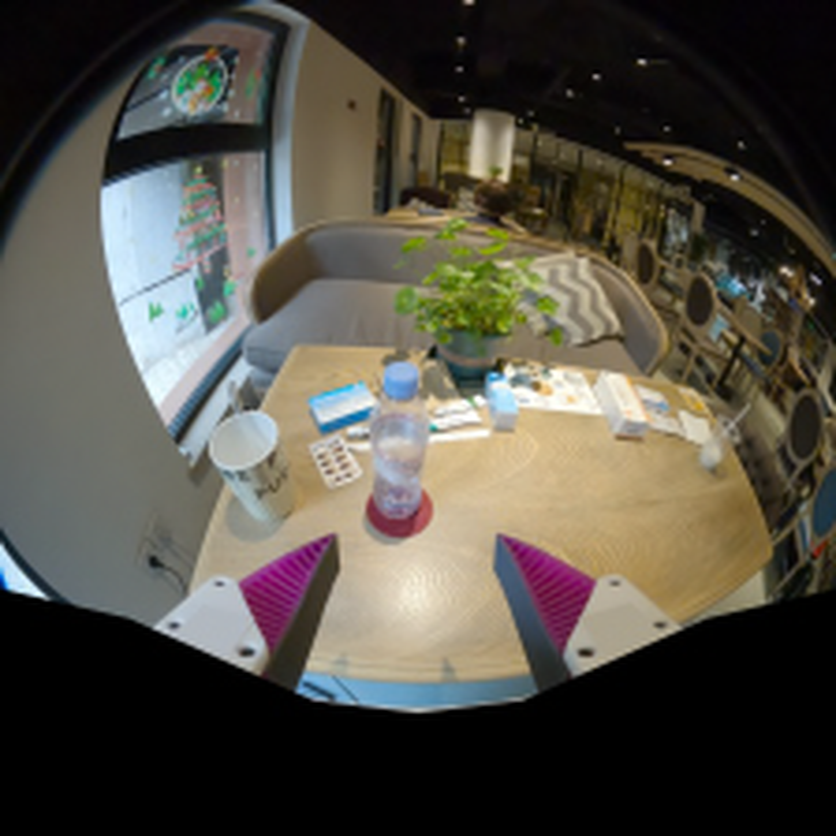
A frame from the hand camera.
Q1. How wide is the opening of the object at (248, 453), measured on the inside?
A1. roughly 8.4 centimeters

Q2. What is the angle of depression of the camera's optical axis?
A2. roughly 44 deg

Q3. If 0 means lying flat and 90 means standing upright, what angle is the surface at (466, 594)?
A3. roughly 0 deg

